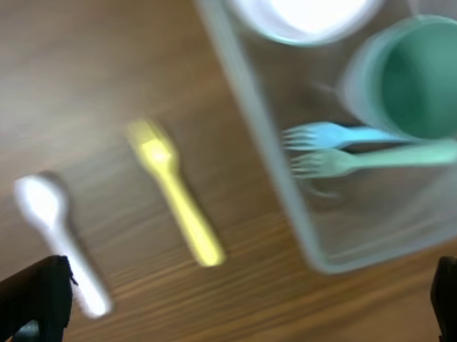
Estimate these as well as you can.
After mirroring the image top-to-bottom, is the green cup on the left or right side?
Right.
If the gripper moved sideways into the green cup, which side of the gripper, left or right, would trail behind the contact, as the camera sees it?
Left.
